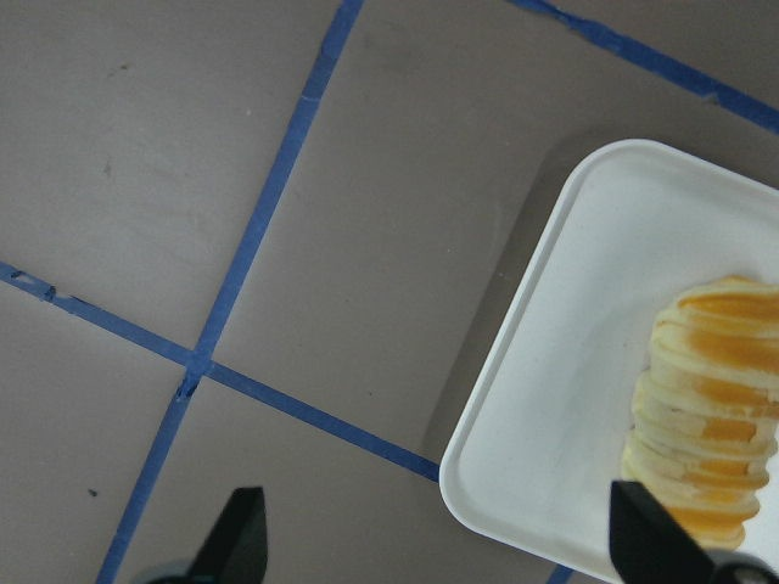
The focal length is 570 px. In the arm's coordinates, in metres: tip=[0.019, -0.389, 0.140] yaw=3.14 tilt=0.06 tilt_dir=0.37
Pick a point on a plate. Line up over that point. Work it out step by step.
Plate: pixel (650, 222)
Going straight down, the gripper lands at: (429, 363)
Error right in the image: about 0.110 m
Error up in the image: about 0.072 m
Image right, in the arm's axes = (cos(yaw), sin(yaw)) = (cos(3.14), sin(3.14)) = (-1.000, 0.002)
Image up, in the arm's axes = (-sin(yaw), cos(yaw)) = (-0.002, -1.000)
Move = error right * image right + error up * image up = 0.110 * (-1.000, 0.002) + 0.072 * (-0.002, -1.000) = (-0.110, -0.072) m
New position = tip + move = (0.019, -0.389) + (-0.110, -0.072) = (-0.091, -0.461) m
Distance to move = sqrt((-0.110)^2 + (-0.072)^2) = 0.131 m
Lined up before the move (within 0.02 m)? 0.131 >= 0.02, so no
